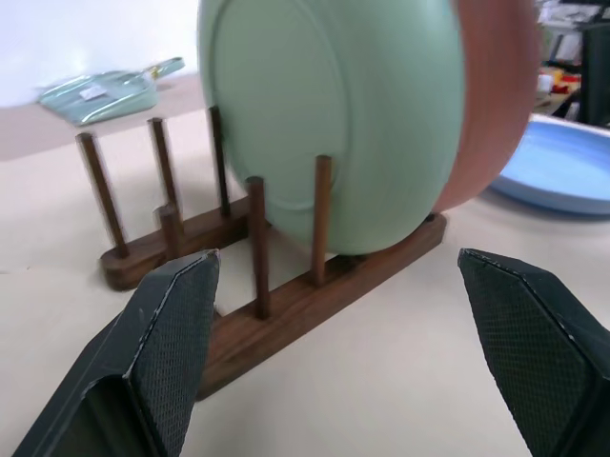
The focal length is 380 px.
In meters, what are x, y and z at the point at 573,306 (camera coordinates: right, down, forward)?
(0.049, 0.014, 0.068)

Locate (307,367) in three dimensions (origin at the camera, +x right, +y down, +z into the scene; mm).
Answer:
(1, 68, 187)

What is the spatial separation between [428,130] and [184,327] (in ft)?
0.38

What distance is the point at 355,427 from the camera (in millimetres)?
161

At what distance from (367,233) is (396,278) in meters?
0.07

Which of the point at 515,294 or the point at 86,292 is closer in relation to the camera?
the point at 515,294

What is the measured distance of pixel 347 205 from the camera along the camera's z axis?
0.18 meters

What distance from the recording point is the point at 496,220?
0.31 metres

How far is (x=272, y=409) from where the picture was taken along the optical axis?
0.17m

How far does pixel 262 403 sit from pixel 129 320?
4.79 inches

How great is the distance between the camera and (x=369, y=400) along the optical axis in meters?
0.17

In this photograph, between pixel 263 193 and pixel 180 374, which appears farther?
pixel 263 193

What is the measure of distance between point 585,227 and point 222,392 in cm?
30.4

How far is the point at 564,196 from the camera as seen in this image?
299mm

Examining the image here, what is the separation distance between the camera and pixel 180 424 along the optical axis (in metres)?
0.07

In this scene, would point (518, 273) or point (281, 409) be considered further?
point (281, 409)

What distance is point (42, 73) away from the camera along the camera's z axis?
1.660 ft
